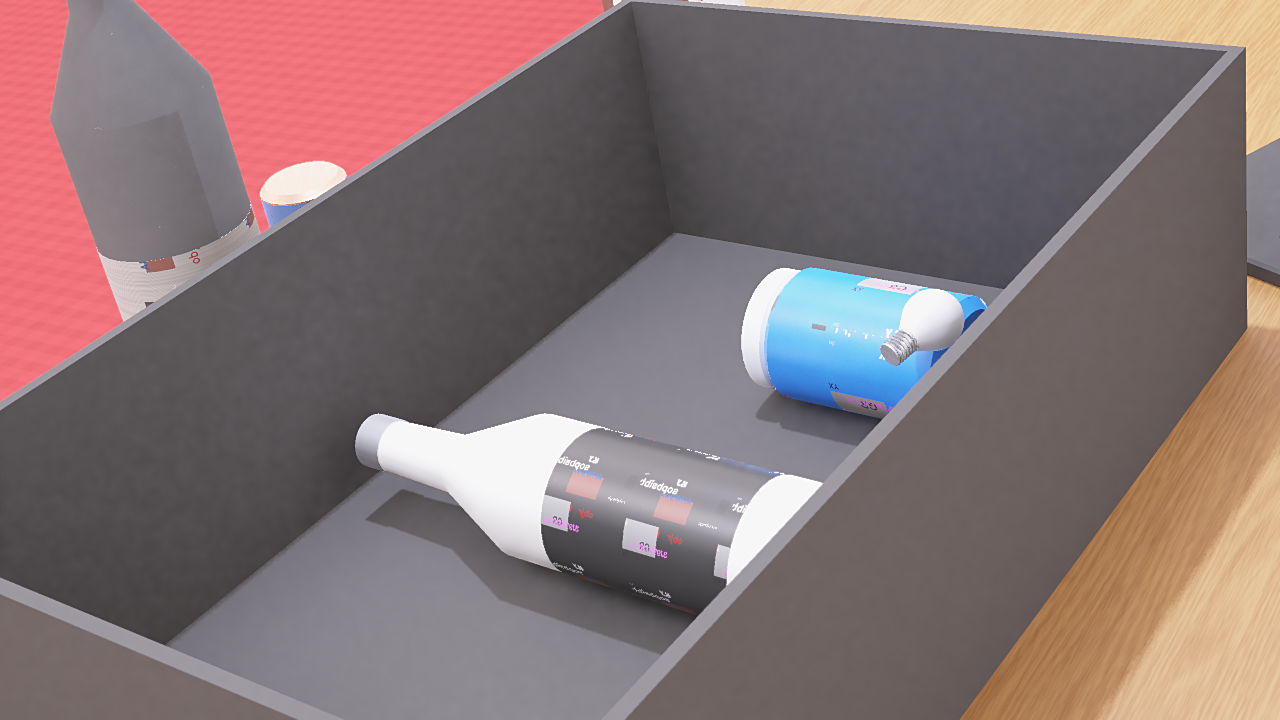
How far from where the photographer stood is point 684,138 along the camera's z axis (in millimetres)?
1198

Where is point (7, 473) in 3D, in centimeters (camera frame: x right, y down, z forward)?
(-29.4, 5.3, 85.0)

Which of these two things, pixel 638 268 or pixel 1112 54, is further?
pixel 638 268

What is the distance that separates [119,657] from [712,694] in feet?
0.73

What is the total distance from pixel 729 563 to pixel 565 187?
38.4 centimetres

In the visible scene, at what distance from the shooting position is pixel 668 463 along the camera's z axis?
2.861 ft

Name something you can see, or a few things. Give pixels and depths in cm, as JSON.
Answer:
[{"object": "bulb", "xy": [925, 326], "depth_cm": 91.7}, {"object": "bottle", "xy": [599, 500], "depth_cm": 87.4}]

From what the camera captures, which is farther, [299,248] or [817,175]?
[817,175]

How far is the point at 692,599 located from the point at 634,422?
215 mm

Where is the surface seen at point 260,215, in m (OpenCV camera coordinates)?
(-0.750, -0.286, 3.617)

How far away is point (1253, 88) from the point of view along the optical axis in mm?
1290

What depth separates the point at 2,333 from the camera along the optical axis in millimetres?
3363

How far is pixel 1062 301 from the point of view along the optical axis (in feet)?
2.66

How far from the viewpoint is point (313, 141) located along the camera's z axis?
3901 mm

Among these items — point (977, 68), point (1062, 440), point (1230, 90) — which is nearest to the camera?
point (1062, 440)

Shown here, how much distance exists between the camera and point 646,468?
0.87 metres

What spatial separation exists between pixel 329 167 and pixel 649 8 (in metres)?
0.23

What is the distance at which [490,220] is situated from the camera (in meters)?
1.09
